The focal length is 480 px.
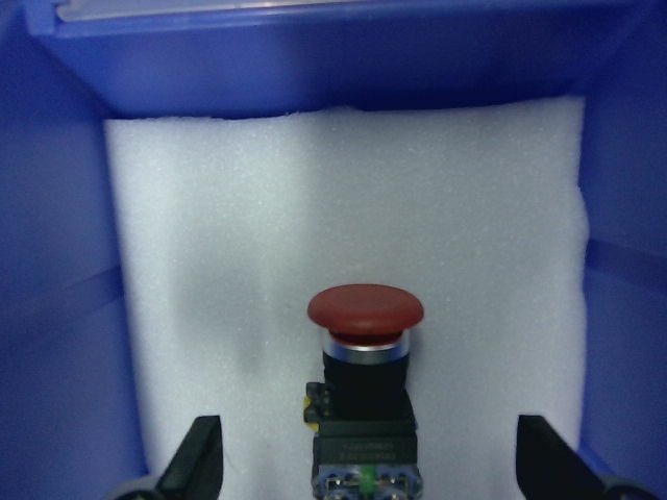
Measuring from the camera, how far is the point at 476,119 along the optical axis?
0.172 m

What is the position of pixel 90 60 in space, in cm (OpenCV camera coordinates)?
(-7.3, -5.7, 14.3)

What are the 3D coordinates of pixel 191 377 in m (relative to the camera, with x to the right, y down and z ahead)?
(-0.056, 0.048, 0.185)

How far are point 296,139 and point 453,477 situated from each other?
0.146 metres

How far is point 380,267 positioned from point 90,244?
10.0 centimetres

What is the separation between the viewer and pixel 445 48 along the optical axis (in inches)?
5.81

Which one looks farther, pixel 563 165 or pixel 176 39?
pixel 563 165

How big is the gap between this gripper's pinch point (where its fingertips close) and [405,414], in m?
0.011

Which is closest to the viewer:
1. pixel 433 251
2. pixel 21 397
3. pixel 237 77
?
pixel 21 397

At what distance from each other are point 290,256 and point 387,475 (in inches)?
3.23

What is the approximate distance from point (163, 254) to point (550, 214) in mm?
143

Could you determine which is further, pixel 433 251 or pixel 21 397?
pixel 433 251

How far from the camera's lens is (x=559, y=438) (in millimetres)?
128

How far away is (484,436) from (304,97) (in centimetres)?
14.6

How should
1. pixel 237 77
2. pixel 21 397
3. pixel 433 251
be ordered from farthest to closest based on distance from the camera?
pixel 433 251
pixel 237 77
pixel 21 397

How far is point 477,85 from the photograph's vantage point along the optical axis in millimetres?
166

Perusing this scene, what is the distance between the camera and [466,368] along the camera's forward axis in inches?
7.33

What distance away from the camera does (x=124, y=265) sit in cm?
17.8

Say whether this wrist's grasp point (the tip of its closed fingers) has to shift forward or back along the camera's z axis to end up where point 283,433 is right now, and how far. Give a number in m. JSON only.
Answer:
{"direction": "forward", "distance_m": 0.029}

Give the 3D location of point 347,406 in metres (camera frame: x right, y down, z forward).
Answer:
(0.004, 0.051, 0.159)

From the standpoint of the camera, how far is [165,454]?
0.190 metres

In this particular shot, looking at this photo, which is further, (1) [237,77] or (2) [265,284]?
(2) [265,284]

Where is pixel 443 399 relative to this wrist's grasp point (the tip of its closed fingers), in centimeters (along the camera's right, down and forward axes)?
(2.9, 0.0, 2.8)

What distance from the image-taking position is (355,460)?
15.7 cm

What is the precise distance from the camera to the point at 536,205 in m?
0.176

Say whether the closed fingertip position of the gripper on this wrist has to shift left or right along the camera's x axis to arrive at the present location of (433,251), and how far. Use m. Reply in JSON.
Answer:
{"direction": "right", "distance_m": 0.023}

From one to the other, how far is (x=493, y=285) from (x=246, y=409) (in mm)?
106
